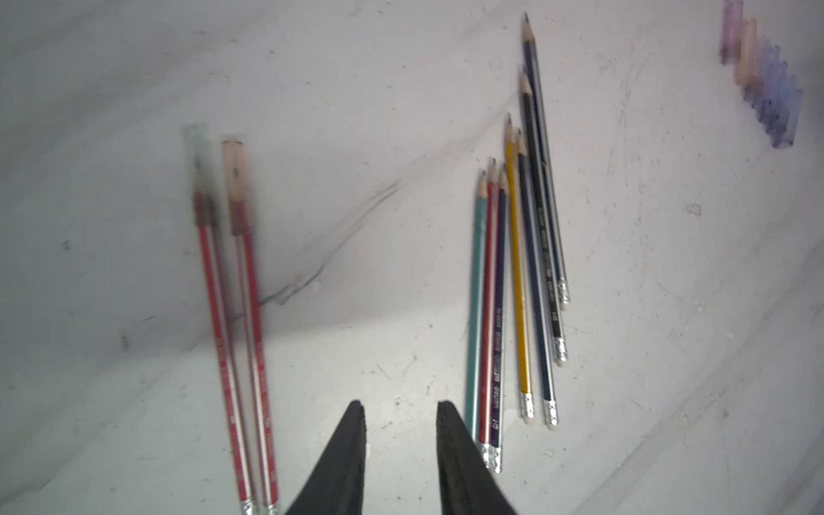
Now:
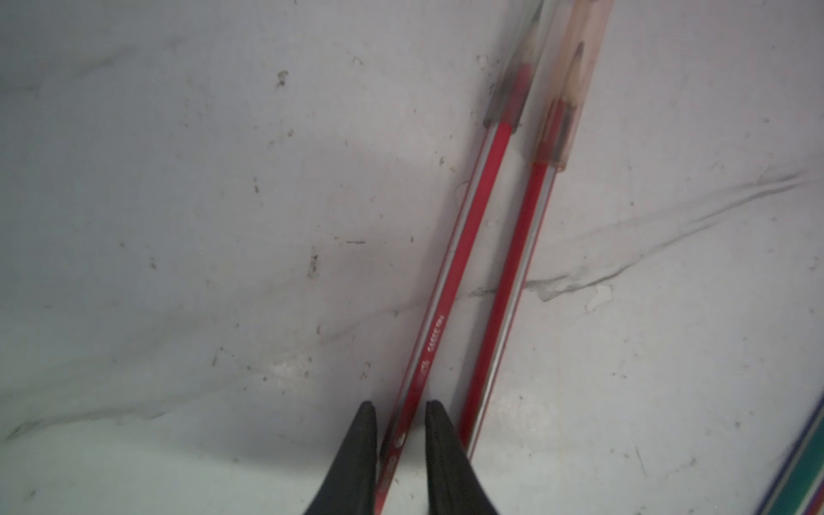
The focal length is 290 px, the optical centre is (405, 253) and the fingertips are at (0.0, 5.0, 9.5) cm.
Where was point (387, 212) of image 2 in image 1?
[162, 293]
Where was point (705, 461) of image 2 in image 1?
[422, 354]
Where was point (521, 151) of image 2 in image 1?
[228, 231]
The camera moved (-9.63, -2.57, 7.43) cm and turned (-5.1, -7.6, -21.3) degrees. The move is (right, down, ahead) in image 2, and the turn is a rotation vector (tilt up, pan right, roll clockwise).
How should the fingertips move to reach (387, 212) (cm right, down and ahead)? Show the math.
In image 1: (162, 293)
Lens distortion: small
Without the rotation = (162, 293) rotated by (5.1, 7.6, 21.3) degrees = (226, 189)
Disparity in x = 226 - 387 = -161 px
Pixels from centre = 226 - 405 = -179 px
Depth = (focal length * move right - pixels from centre * move ahead) / disparity = (290 * (-9.63) - (-179) * 7.43) / (-161) = (-2792.7 - (-1329.97)) / (-161) = -1462.73 / (-161) = 9.1 cm
Right of the camera = (x - centre x) * depth / focal length = (387 - 405) * 9.1 / 290 = -0.6 cm
Down from the camera = (y - centre y) * depth / focal length = (212 - 253) * 9.1 / 290 = -1.3 cm
Offset = (right, down, depth) - fingertips = (-0.6, -1.3, 9.1) - (0.0, 5.0, 9.5) = (-0.6, -6.3, -0.4) cm
Between the fingers? no
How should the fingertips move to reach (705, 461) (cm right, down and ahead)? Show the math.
In image 1: (422, 354)
Lens distortion: small
Without the rotation = (422, 354) rotated by (5.1, 7.6, 21.3) degrees = (426, 333)
Disparity in x = 426 - 705 = -279 px
Pixels from centre = 426 - 405 = 21 px
Depth = (focal length * move right - pixels from centre * move ahead) / disparity = (290 * (-9.63) - 21 * 7.43) / (-279) = (-2792.7 - 156.03) / (-279) = -2948.73 / (-279) = 10.6 cm
Right of the camera: about 11.1 cm
Down from the camera: about 7.1 cm
Offset = (right, down, depth) - fingertips = (11.1, 7.1, 10.6) - (0.0, 5.0, 9.5) = (11.1, 2.1, 1.1) cm
Between the fingers? no
